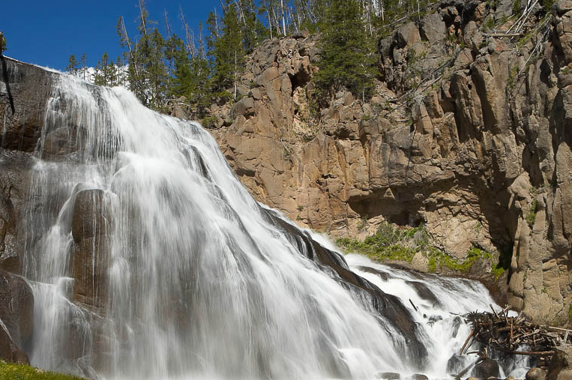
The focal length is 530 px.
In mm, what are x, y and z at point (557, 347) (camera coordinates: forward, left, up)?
(18405, -9372, -5445)

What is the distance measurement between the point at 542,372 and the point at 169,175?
16.5 meters

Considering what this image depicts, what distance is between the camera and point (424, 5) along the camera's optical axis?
5474cm

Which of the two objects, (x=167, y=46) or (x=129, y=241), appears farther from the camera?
(x=167, y=46)

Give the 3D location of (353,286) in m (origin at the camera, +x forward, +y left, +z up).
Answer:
(22.79, -2.90, -4.16)

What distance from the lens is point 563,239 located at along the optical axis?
23140 mm

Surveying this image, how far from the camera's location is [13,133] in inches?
866

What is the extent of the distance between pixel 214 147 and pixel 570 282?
66.6 feet

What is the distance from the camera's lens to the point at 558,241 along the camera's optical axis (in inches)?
919

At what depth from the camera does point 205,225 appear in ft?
70.9

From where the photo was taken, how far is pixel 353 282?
23.4 metres

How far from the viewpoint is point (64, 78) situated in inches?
1027

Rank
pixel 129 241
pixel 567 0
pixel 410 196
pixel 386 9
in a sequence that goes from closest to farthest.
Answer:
1. pixel 129 241
2. pixel 567 0
3. pixel 410 196
4. pixel 386 9

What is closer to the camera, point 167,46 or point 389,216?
point 389,216

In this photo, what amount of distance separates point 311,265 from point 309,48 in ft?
77.3

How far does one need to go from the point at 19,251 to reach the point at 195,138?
15068 millimetres

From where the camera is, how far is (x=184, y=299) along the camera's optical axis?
18632mm

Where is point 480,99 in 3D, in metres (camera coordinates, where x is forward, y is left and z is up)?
(29.49, -10.63, 4.96)

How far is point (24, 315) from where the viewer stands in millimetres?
16141

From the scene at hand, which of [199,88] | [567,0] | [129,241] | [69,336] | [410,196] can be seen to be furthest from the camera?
[199,88]

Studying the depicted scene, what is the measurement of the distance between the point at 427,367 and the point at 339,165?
688 inches

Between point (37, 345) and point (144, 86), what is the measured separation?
42479 millimetres

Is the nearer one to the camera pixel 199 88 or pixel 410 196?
pixel 410 196
